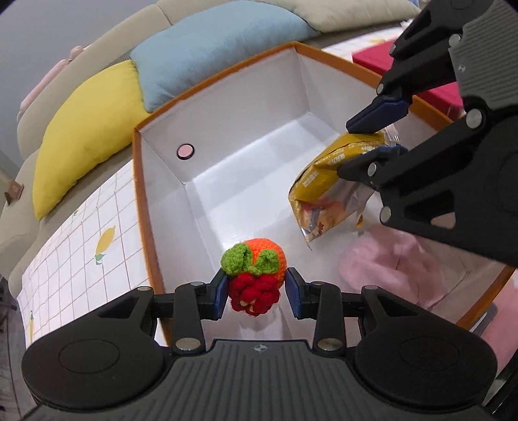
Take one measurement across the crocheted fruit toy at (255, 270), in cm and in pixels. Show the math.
Actual span ≈ 4.7 cm
Opposite edges: (247, 240), (266, 312)
Span in the image = sqrt((266 - 247)^2 + (312 - 240)^2) = 74 px
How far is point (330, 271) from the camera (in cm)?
21.2
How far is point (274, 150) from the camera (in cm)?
30.5
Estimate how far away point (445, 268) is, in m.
0.170
